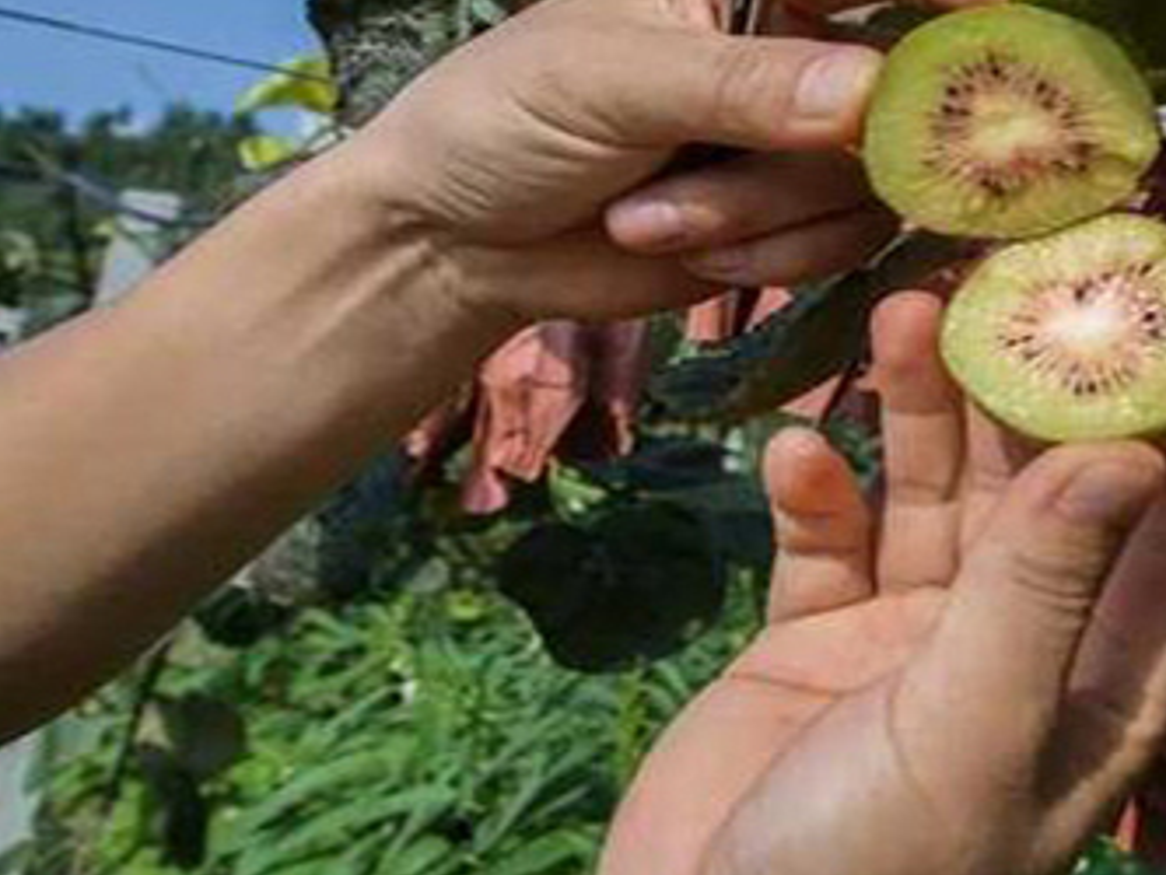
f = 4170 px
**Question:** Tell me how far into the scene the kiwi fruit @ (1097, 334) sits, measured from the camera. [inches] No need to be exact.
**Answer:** roughly 27 inches

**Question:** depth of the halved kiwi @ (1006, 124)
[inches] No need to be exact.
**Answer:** roughly 27 inches

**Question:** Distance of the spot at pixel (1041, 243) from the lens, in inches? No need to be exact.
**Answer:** roughly 28 inches

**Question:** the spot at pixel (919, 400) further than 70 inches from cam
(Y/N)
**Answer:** N

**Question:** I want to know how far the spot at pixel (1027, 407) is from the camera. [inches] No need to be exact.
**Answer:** roughly 28 inches

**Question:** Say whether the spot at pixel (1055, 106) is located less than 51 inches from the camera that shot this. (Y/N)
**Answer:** Y

